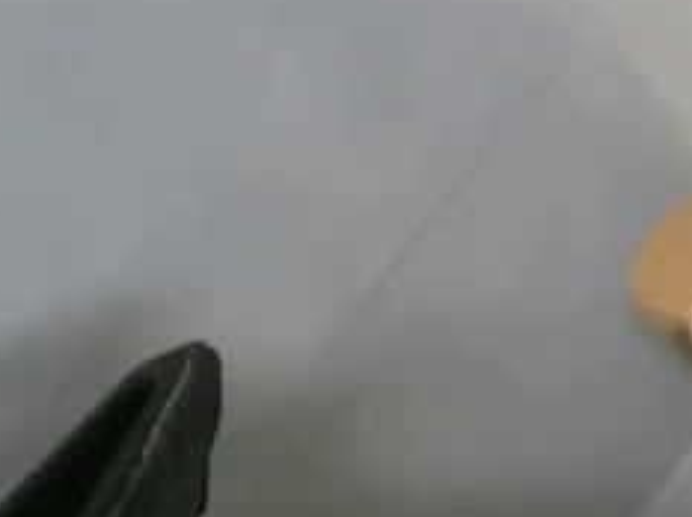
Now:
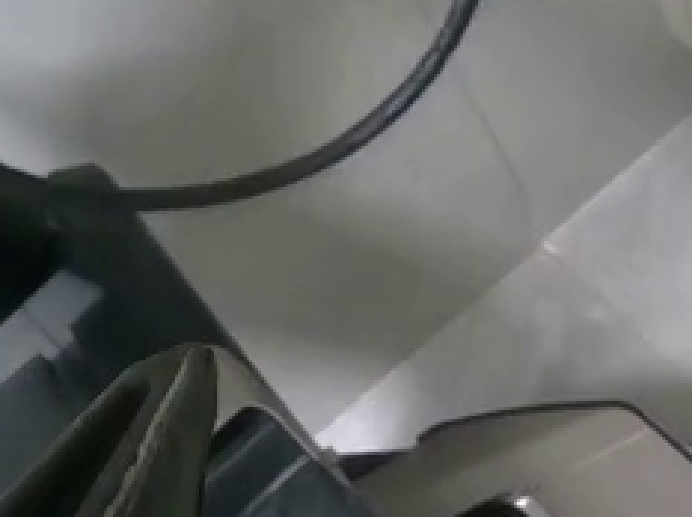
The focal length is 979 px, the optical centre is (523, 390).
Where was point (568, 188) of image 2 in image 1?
[674, 495]
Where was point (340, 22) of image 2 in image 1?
[356, 425]
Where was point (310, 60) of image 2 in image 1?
[334, 465]
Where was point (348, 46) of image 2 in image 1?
[373, 442]
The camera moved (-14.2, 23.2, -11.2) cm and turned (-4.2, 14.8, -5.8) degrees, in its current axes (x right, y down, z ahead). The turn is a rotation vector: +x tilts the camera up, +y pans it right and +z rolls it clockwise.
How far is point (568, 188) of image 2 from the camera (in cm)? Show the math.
Same point in image 1: (674, 495)
Lens distortion: small
Without the rotation = (674, 495) rotated by (4.2, -14.8, 5.8) degrees = (412, 424)
Shift in y = 424 − 188 = 236 px
Pixels from centre = 424 − 390 = 34 px
Depth = (focal length × move down − pixels from centre × move ahead) ÷ shift = (979 × 23.2 − 34 × (-11.2)) ÷ 236 = (22712.8 − (-380.8)) ÷ 236 = 23093.6 ÷ 236 = 97.9 cm
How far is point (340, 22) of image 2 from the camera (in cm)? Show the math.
Same point in image 1: (356, 425)
Lens distortion: small
Without the rotation = (356, 425) rotated by (4.2, -14.8, 5.8) degrees = (78, 321)
Shift in y = 321 − 22 = 299 px
Pixels from centre = 321 − 390 = -69 px
Depth = (focal length × move down − pixels from centre × move ahead) ÷ shift = (979 × 23.2 − (-69) × (-11.2)) ÷ 299 = (22712.8 − 772.8) ÷ 299 = 21940 ÷ 299 = 73.4 cm
